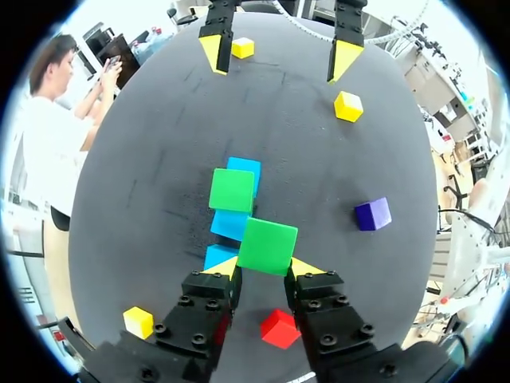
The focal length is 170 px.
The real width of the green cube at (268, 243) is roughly 29 millimeters.
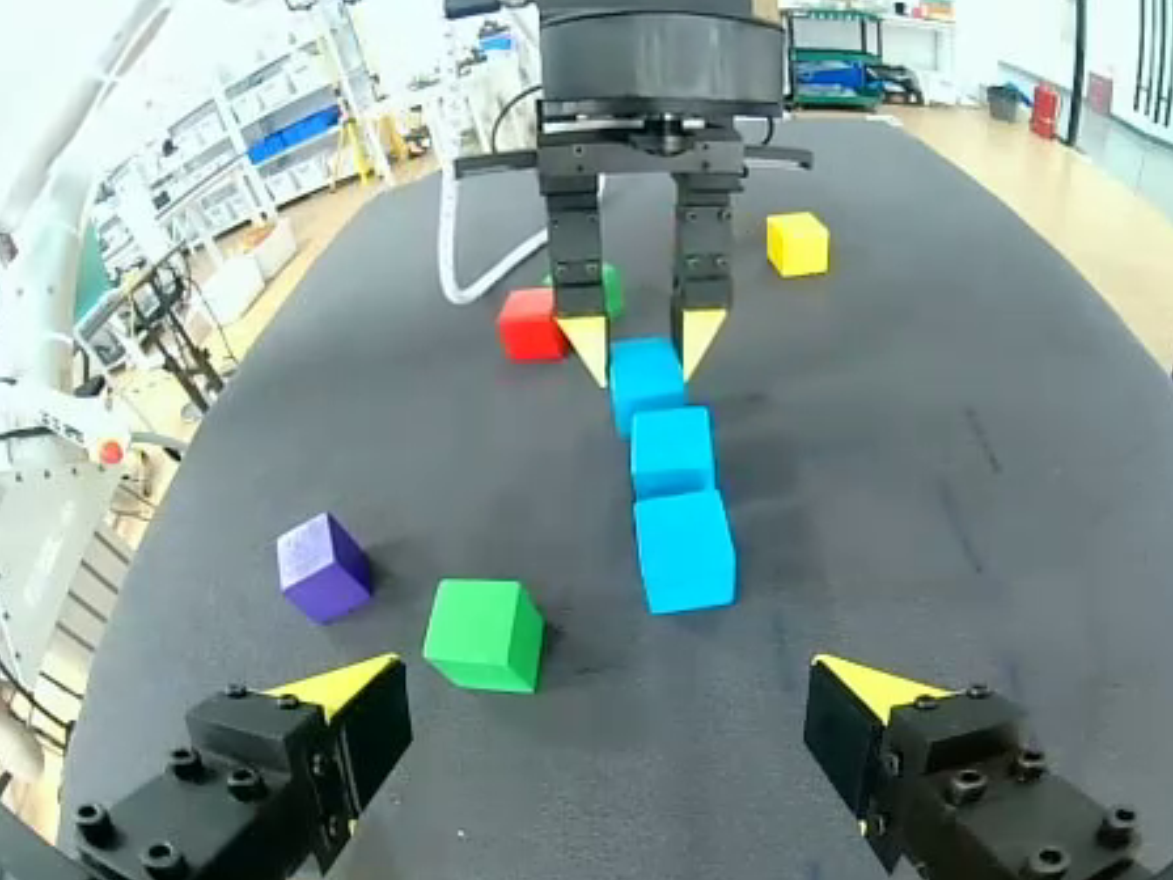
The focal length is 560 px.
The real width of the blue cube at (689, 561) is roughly 29 millimeters.
